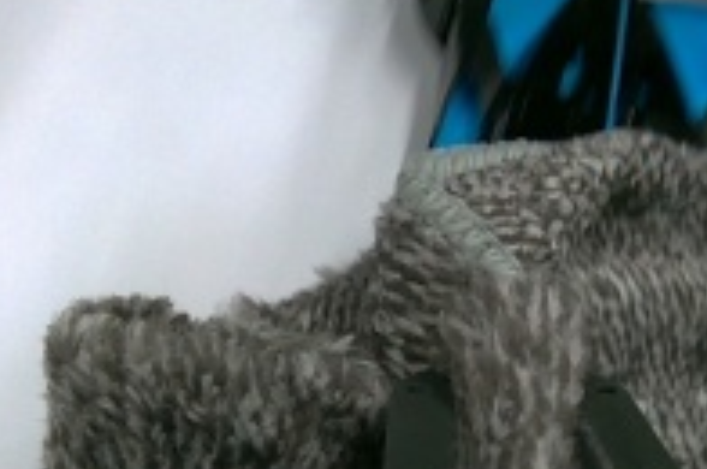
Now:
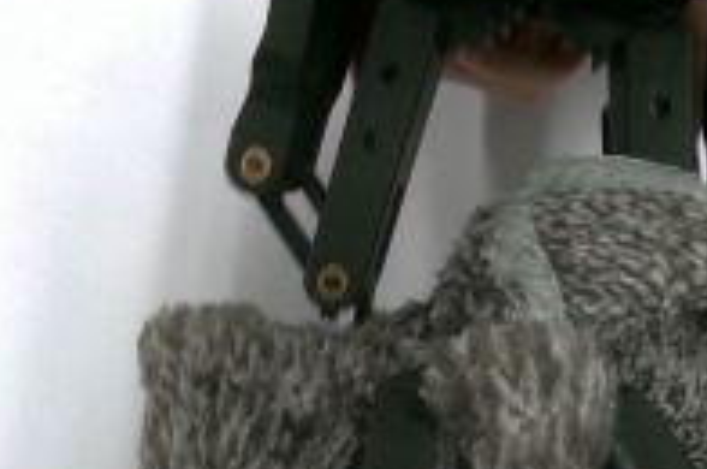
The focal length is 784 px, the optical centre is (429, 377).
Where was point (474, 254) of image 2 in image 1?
moved
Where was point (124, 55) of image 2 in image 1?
out of view
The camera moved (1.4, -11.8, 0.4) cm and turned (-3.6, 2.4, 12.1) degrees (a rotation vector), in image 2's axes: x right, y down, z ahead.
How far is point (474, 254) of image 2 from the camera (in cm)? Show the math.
Match in image 1: it moved, so can't triangulate
Depth ≈ 8.9 cm
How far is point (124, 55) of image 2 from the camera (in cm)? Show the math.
Match in image 1: out of view, so can't triangulate
Depth ≈ 23.1 cm
